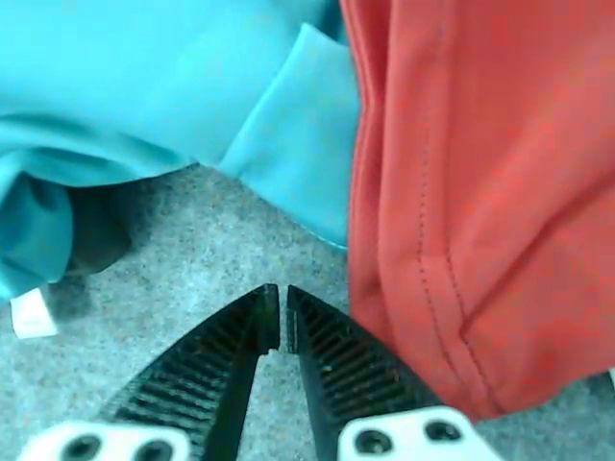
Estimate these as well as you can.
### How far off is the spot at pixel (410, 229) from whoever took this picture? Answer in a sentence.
The distance between the lens and the spot at pixel (410, 229) is 4.3 inches.

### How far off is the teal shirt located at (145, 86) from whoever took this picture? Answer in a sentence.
The distance between the lens and the teal shirt located at (145, 86) is 3.7 inches.

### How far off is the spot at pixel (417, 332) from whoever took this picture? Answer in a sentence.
The distance between the lens and the spot at pixel (417, 332) is 4.4 inches.

